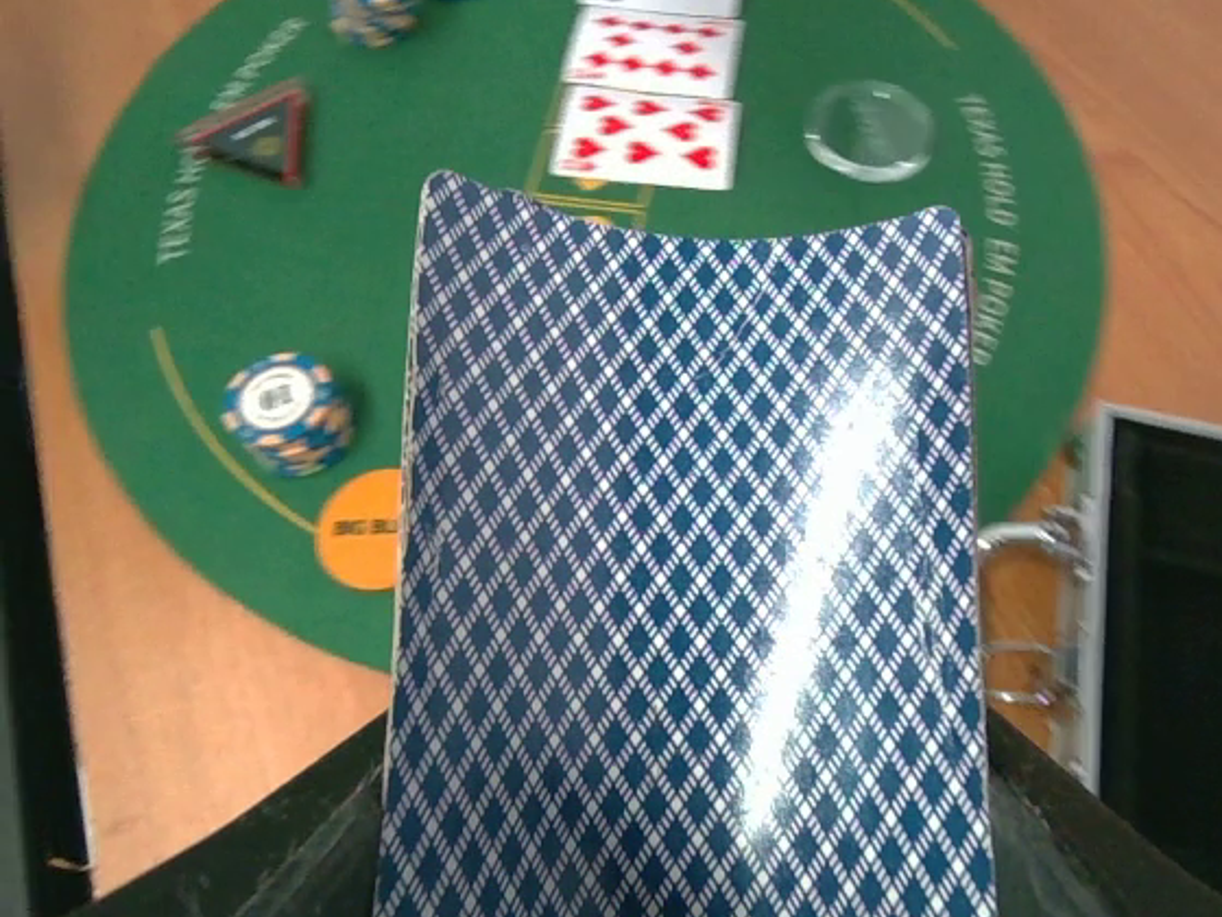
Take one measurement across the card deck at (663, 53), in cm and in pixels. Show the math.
Physical size ≈ 8.9 cm
Edge pixels: (569, 45), (737, 61)
Apparent size = √((737 − 569)² + (61 − 45)²) = 169 px
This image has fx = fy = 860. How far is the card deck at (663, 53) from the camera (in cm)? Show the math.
Distance = focal length × physical size ÷ apparent size = 860 × 8.9 ÷ 169 = 45.3 cm
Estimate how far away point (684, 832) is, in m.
0.071
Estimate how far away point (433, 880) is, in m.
0.066
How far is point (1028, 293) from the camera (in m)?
0.384
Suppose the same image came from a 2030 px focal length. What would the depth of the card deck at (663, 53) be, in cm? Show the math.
Distance = focal length × physical size ÷ apparent size = 2030 × 8.9 ÷ 169 = 106.9 cm
